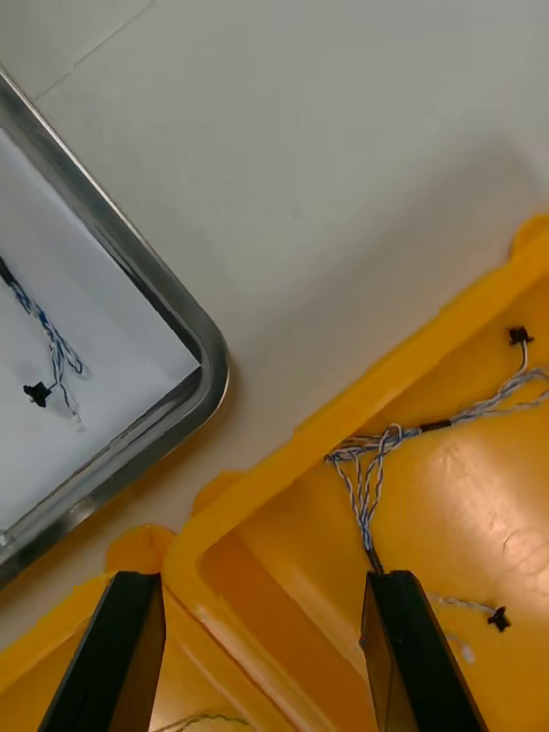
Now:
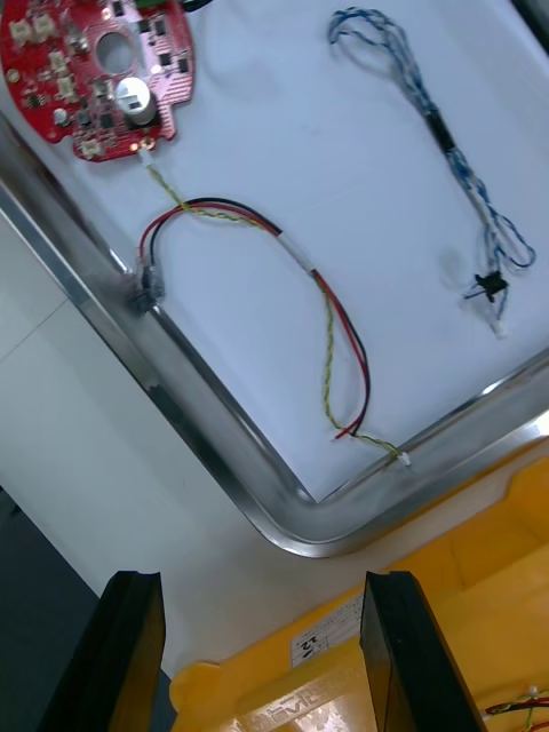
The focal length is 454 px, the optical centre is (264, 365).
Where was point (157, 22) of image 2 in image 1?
out of view
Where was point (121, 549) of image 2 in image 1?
out of view
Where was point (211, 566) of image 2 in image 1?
out of view
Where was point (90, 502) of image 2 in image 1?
out of view
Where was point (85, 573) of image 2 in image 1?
out of view
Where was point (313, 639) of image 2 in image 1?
out of view
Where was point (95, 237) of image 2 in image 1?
out of view
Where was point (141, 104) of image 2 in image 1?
out of view
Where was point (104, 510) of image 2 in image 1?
out of view
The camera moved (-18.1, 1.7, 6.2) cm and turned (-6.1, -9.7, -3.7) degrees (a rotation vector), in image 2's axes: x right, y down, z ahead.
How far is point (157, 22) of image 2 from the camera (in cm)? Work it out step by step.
In image 1: out of view, so can't triangulate
Depth by eye ~ 20.7 cm
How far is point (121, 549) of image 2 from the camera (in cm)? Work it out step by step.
In image 1: out of view, so can't triangulate
Depth by eye ~ 27.8 cm
